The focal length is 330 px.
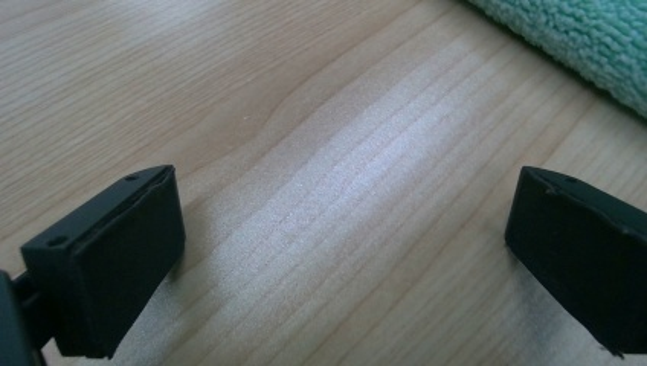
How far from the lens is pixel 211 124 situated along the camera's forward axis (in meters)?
0.111

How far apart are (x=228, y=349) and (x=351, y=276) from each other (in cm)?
3.7

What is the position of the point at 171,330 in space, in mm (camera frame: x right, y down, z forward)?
(-40, 39, 86)

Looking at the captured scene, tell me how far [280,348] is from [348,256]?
3.0 cm

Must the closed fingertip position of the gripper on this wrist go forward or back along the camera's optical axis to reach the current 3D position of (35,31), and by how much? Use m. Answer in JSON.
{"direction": "forward", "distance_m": 0.018}

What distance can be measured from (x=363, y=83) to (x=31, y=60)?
0.121 metres

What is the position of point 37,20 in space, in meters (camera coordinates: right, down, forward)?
(-0.111, -0.063, 0.128)

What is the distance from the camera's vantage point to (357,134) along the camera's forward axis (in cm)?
11.0

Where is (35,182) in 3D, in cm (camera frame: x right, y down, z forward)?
(-8.9, 0.0, 10.2)

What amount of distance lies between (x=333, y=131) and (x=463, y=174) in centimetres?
4.4

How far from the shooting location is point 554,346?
3.42 inches

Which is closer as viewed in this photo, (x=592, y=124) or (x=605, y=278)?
(x=605, y=278)

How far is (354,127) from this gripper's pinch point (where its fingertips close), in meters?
0.016

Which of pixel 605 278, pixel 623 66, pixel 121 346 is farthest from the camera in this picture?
pixel 623 66

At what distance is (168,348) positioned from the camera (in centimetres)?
8.5

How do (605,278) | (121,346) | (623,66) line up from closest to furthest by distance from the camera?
(605,278), (121,346), (623,66)

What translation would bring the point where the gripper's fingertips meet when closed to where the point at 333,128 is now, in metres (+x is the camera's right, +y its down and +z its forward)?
(-0.001, -0.013, 0.003)

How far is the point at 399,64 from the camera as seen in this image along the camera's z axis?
12.2 cm

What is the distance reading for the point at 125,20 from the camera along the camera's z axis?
0.422ft

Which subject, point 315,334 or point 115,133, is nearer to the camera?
point 315,334

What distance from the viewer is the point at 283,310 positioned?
89 millimetres

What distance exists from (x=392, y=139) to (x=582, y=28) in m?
0.073

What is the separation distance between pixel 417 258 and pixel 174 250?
0.217 feet

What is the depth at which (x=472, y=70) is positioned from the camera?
0.121 m

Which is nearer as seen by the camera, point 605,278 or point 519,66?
point 605,278

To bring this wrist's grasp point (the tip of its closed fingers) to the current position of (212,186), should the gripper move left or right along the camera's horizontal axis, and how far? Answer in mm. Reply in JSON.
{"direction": "left", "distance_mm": 39}

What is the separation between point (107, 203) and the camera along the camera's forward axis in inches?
2.52
